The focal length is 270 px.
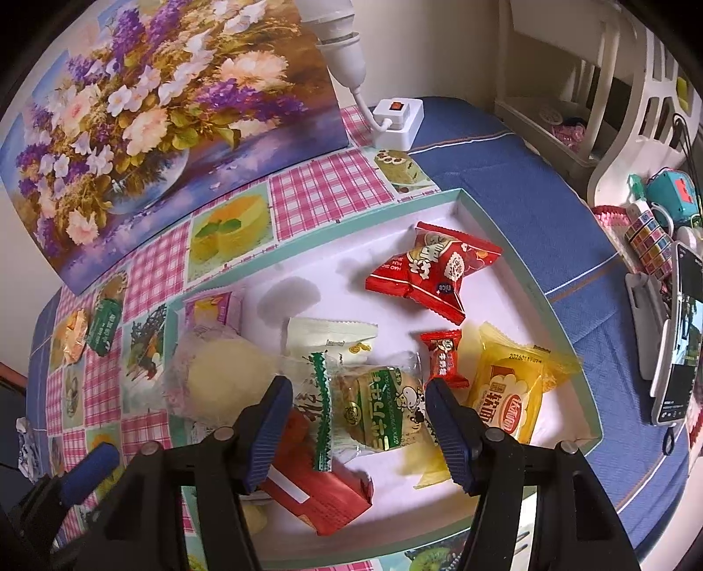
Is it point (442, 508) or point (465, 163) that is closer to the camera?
point (442, 508)

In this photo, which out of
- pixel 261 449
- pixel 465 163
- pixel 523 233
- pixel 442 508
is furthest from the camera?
pixel 465 163

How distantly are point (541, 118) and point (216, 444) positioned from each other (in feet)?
2.107

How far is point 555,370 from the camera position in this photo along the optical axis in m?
0.123

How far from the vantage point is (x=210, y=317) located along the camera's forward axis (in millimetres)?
187

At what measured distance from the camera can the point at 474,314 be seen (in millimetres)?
189

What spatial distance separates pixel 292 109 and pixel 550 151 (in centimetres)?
38.2

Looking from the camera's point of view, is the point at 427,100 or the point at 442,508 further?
the point at 427,100

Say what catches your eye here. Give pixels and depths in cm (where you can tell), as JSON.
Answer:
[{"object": "table", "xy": [505, 185], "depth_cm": 24.3}, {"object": "shallow mint-rimmed white tray", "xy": [483, 222], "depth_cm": 19.8}, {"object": "yellow pillow pack", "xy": [512, 389], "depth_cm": 12.0}, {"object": "switch", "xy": [398, 121], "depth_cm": 25.5}, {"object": "flower painting", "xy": [145, 114]}, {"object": "little red sweet", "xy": [444, 358], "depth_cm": 16.4}]

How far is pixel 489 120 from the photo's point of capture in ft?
1.012

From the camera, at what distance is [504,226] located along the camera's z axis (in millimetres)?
221

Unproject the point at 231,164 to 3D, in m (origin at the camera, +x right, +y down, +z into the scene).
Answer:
(-0.162, -0.188, 0.287)

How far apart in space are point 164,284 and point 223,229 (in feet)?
0.331

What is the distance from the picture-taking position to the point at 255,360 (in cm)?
14.8

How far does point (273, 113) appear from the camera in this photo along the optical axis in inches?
9.94

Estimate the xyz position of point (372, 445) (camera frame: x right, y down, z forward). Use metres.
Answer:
(0.009, 0.073, 0.132)

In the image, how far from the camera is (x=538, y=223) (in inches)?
8.53

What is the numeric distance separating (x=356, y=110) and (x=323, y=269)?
0.297 m
